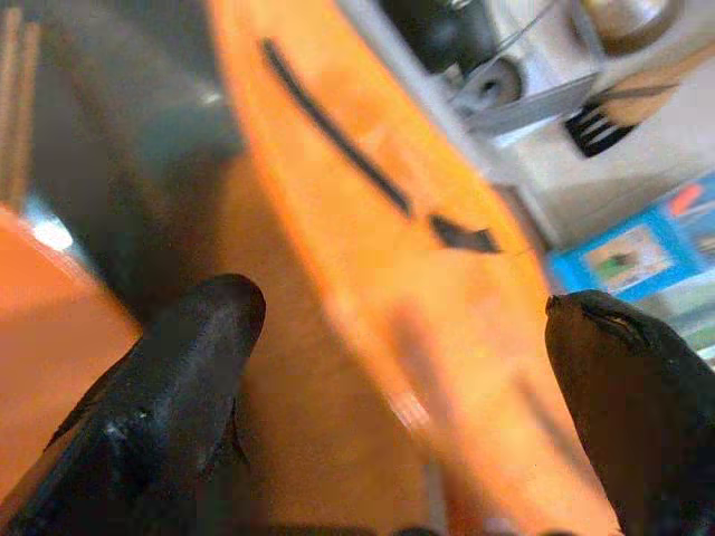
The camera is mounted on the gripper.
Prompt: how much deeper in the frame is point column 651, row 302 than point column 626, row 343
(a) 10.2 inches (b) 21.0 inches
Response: b

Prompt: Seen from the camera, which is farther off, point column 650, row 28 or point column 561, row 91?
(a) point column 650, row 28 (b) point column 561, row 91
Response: a

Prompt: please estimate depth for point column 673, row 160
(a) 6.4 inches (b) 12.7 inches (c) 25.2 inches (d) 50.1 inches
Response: c

